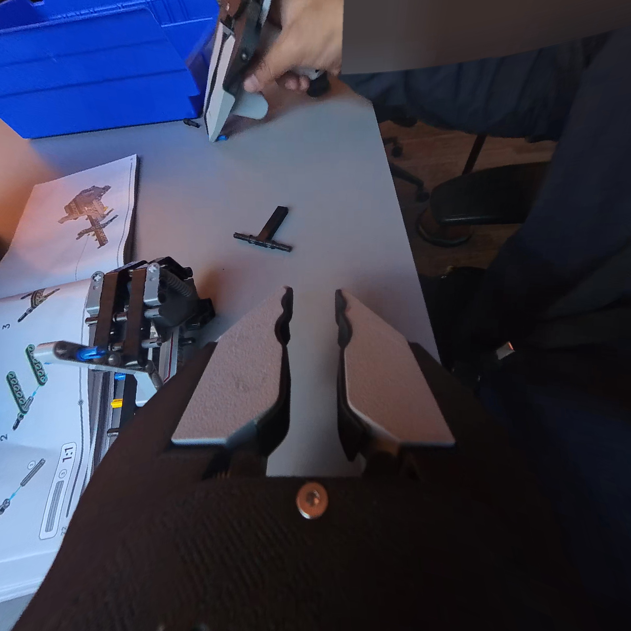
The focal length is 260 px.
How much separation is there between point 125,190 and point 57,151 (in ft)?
0.575

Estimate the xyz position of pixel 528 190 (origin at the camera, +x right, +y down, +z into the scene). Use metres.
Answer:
(0.261, -0.153, 0.324)

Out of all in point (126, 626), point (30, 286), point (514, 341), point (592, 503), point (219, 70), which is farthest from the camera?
point (219, 70)

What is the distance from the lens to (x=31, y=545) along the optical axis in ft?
0.465

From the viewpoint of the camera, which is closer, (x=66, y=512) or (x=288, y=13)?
(x=66, y=512)

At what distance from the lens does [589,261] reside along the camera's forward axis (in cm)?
15.8

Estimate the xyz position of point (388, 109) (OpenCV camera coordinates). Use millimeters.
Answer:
(92, -259, 333)

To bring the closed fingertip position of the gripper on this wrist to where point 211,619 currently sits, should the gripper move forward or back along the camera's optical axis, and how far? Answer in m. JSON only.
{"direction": "back", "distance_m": 0.115}

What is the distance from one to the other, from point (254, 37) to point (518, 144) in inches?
66.48

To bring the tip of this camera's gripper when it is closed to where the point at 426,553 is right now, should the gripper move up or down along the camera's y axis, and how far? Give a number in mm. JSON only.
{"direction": "down", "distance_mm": 54}

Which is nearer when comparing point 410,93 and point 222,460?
point 222,460

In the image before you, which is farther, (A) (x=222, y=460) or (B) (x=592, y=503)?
(B) (x=592, y=503)

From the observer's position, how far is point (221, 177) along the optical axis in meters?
0.286

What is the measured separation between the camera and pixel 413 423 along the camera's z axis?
0.068 meters

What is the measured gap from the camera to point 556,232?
176mm

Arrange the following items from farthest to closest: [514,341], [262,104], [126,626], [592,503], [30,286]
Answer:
[262,104] > [30,286] > [514,341] > [592,503] > [126,626]

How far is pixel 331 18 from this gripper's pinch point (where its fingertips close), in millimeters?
271

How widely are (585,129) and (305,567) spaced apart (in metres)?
0.254

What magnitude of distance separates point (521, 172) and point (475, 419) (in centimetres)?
40.5

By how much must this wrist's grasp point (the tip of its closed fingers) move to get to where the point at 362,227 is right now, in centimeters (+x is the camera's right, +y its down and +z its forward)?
(4.1, -6.1, 7.6)

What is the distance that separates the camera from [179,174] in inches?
11.72

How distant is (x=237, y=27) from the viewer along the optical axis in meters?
0.239

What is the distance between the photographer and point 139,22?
26.6 centimetres

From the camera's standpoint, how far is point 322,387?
167mm

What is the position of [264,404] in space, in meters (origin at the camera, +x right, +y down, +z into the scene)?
(-0.014, 0.024, 0.072)

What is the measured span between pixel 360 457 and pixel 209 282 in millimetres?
170

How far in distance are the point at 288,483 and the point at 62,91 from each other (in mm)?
511
